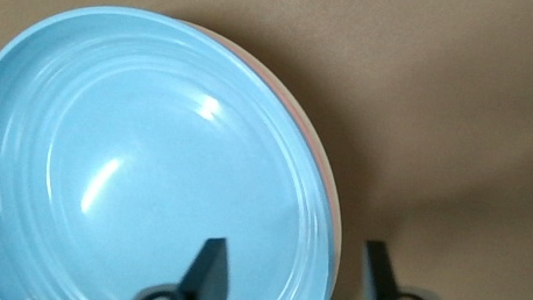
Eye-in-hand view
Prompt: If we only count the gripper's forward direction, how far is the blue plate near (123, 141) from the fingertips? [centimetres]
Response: Around 7.9 cm forward.

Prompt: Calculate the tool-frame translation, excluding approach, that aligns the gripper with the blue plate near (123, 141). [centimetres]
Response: Go 9.6 cm left and 3.0 cm up.

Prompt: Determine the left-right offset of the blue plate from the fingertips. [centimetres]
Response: Around 9.6 cm left.

